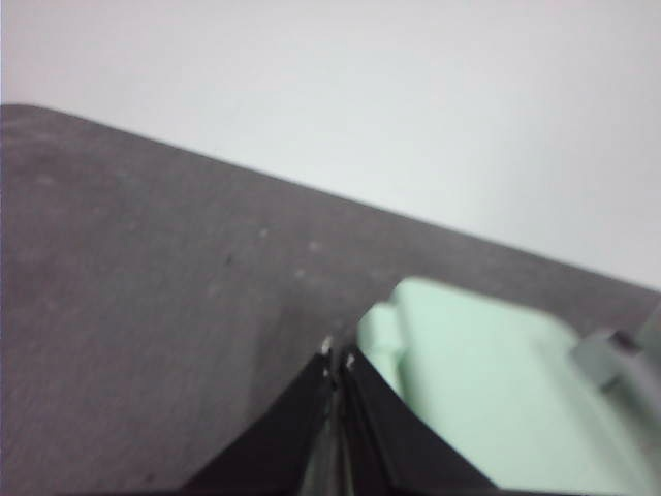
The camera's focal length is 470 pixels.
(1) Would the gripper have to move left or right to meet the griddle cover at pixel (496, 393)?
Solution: Right, no doubt.
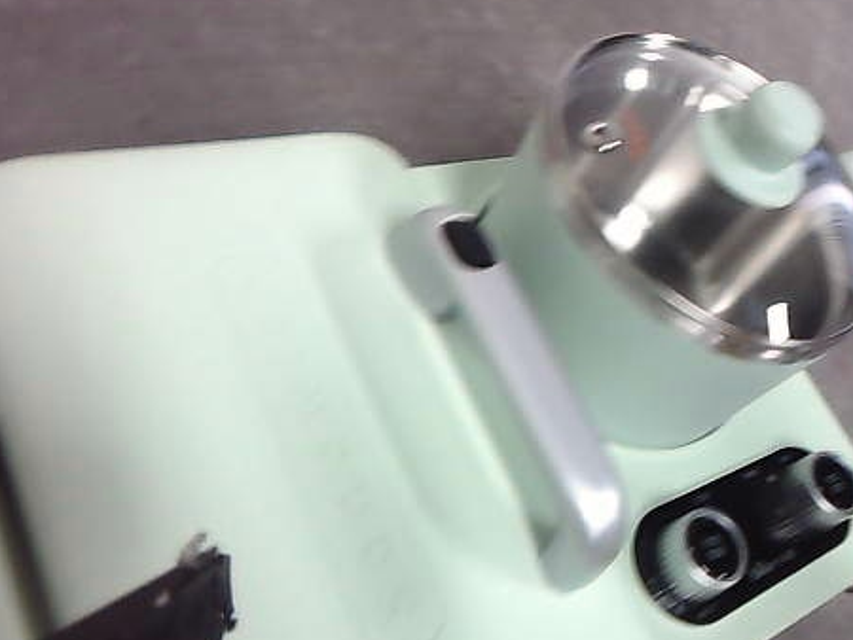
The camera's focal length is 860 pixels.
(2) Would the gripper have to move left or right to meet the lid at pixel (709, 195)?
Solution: Right, no doubt.
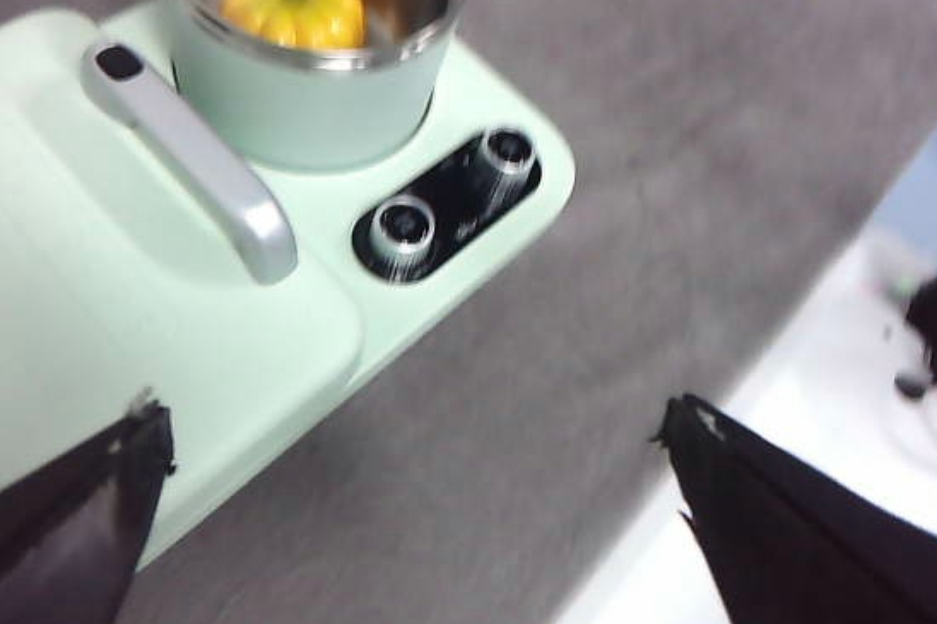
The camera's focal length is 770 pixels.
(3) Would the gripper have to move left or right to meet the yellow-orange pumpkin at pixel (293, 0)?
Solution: Left, no doubt.
